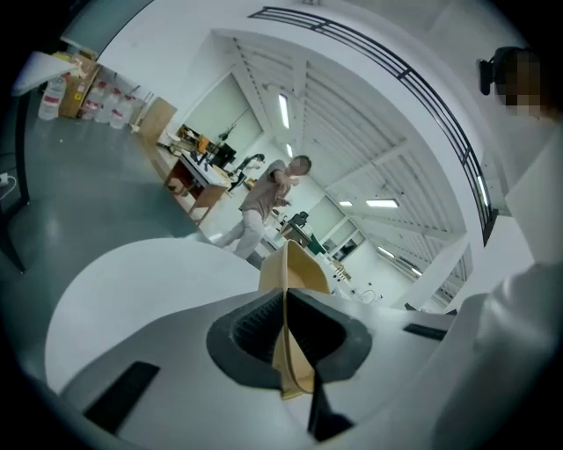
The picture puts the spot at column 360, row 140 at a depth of 2.0 m.
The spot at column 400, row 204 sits 2.4 m from the camera.
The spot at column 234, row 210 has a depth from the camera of 3.1 m.
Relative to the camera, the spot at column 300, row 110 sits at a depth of 2.5 m.
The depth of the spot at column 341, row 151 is 2.9 m.
